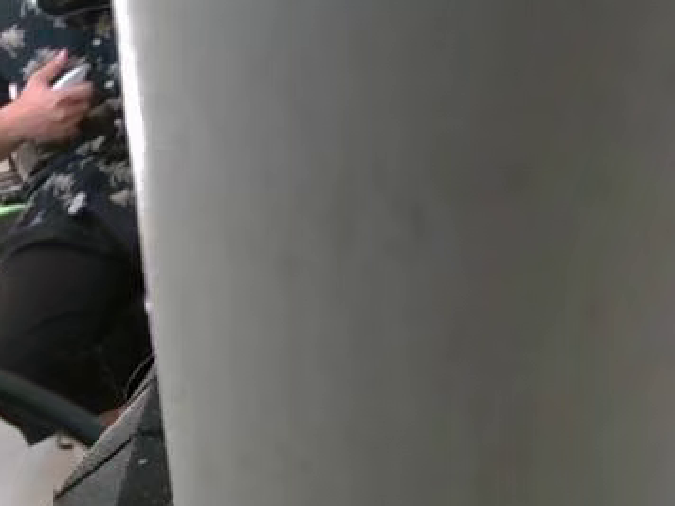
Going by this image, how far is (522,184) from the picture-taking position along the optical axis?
0.148 ft

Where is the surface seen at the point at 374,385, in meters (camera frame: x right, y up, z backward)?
(0.002, -0.009, -0.051)

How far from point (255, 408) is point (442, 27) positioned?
0.029 m

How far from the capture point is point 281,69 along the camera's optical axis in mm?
45

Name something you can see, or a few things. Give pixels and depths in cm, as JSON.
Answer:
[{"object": "person", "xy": [55, 72], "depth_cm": 120.9}, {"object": "leg", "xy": [482, 222], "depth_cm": 4.6}]

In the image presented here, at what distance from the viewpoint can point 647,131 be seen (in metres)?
0.045

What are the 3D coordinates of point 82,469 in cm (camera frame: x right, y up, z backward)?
(-2.5, -2.1, -7.5)

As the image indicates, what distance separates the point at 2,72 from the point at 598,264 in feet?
4.444

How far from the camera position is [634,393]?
52 millimetres

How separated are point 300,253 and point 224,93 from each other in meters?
0.011

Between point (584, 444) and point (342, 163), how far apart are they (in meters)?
0.026

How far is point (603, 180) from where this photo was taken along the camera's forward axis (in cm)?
4.5

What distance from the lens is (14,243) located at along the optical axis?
1.078 metres

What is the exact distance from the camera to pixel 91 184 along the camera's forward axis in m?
1.135

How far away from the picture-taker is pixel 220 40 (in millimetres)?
46
